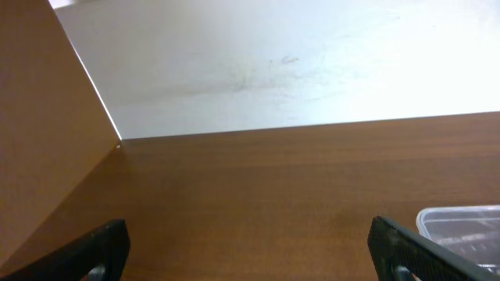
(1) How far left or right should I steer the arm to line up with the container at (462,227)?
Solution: 23.7 cm right
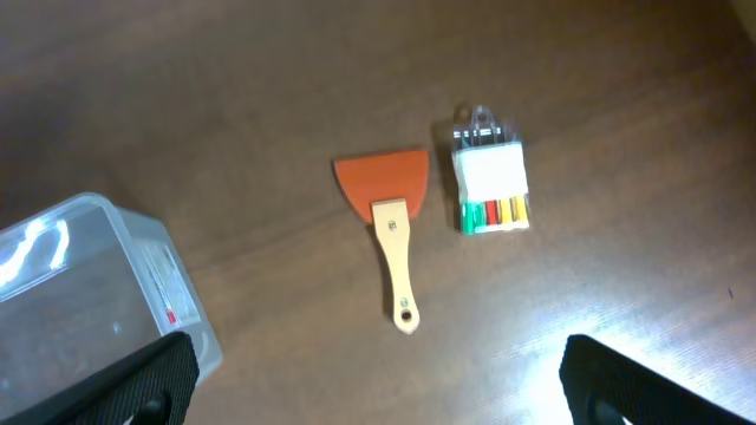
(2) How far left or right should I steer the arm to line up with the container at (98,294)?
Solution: 28.5 cm left
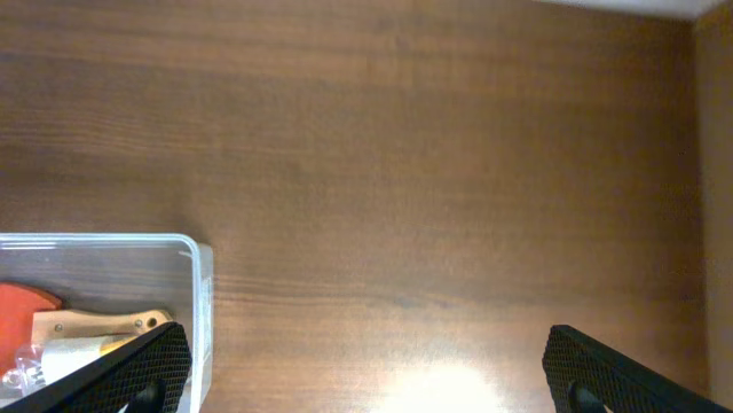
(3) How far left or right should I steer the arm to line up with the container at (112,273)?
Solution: 27.8 cm left
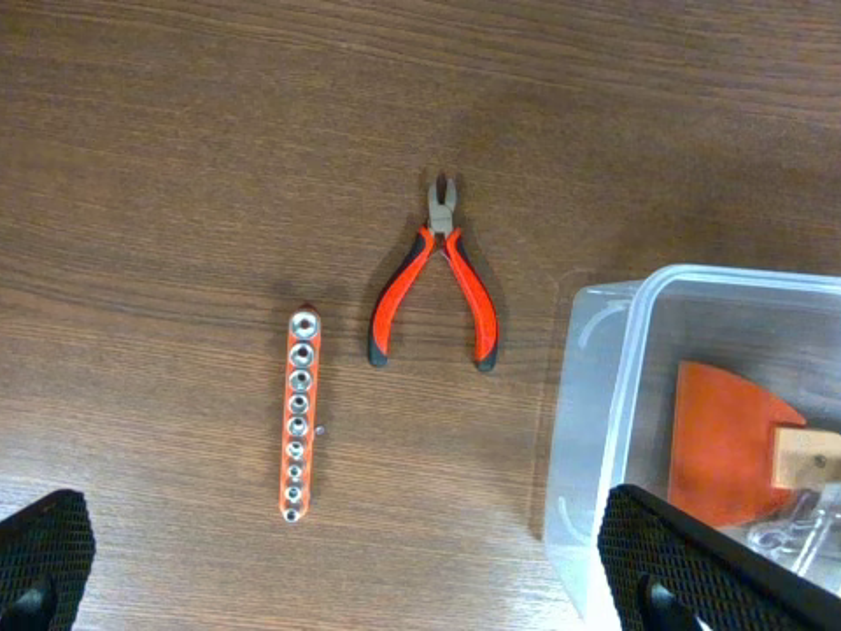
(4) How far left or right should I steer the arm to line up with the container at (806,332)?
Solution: 27.0 cm right
